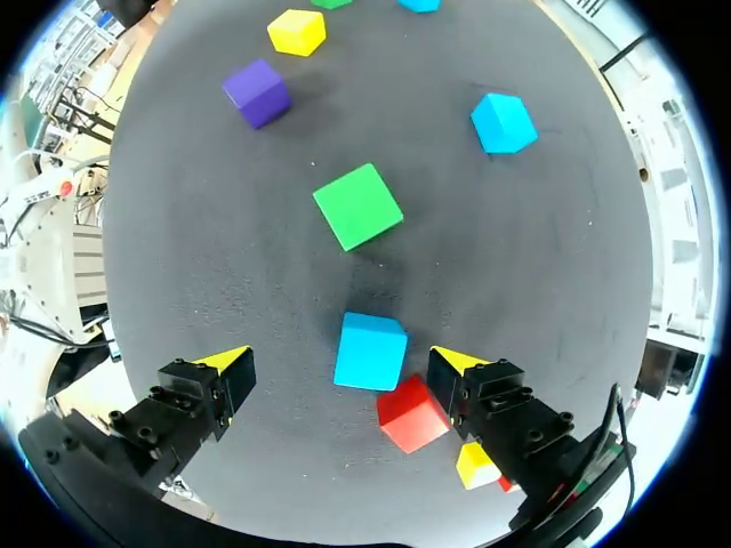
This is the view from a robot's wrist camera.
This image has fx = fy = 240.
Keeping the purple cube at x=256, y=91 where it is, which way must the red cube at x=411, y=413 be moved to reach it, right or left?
Left.
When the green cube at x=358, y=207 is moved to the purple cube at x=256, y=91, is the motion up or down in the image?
Up.
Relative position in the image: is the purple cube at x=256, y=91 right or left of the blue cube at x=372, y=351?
Left.
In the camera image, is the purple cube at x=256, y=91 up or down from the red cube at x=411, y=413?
Up.
